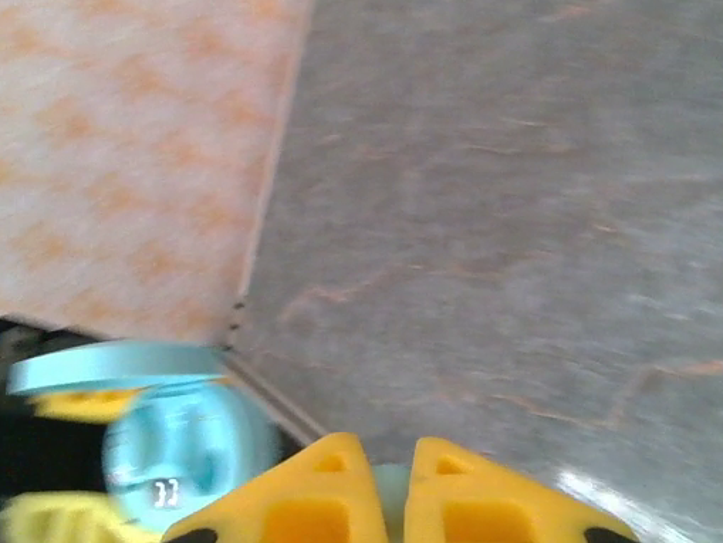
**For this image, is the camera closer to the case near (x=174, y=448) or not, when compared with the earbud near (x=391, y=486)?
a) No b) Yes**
a) No

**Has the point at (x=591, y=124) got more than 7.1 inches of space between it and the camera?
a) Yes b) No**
a) Yes

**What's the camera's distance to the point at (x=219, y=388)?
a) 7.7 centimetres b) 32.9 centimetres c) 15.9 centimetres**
c) 15.9 centimetres

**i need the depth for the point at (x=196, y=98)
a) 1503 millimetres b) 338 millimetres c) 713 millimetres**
c) 713 millimetres

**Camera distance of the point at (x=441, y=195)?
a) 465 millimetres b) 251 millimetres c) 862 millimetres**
a) 465 millimetres

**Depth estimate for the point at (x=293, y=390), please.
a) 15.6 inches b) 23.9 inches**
b) 23.9 inches

